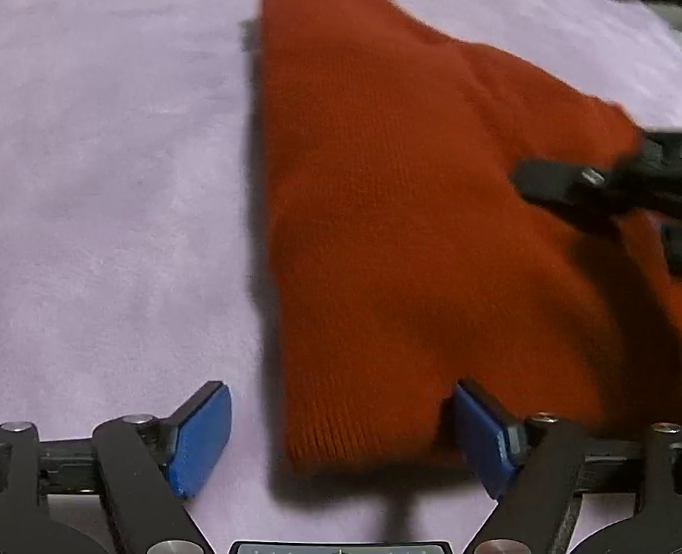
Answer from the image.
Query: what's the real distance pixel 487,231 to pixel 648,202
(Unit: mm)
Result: Approx. 62 mm.
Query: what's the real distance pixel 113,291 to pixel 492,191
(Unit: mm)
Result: Approx. 131 mm.
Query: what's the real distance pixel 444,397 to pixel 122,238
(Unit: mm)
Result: Approx. 123 mm.
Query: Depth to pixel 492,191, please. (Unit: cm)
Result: Approx. 18.0 cm.
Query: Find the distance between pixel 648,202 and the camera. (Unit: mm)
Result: Approx. 172 mm.
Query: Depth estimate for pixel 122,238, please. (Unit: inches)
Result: Approx. 7.4 in.
